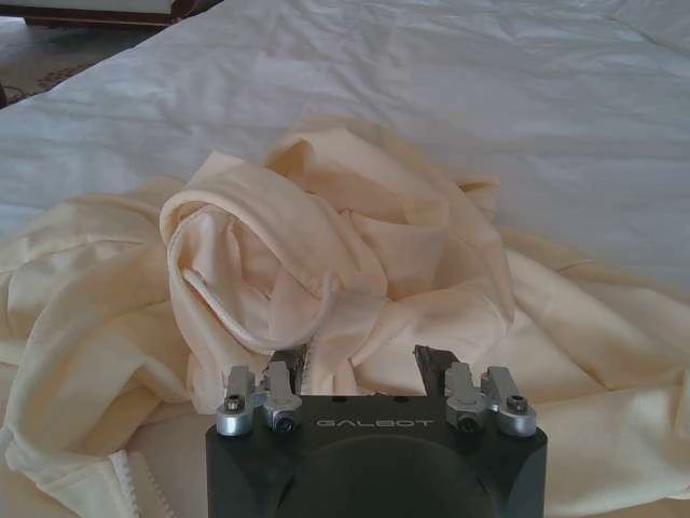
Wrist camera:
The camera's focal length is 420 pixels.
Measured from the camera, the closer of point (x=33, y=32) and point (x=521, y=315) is point (x=521, y=315).
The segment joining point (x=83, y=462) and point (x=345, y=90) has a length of 56.2 centimeters.
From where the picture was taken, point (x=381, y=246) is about 25.3 centimeters away.
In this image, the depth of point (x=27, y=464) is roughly 16.6 centimeters.
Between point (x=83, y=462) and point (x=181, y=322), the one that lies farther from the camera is point (x=181, y=322).
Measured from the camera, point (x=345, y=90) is 61.1 centimeters away.
